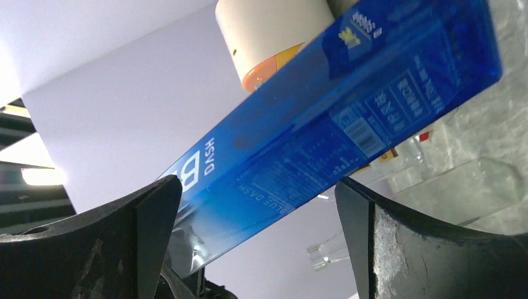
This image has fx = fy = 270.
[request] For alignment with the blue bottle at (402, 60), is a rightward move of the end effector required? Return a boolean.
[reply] true
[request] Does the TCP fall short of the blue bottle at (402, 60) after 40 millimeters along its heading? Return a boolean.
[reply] false
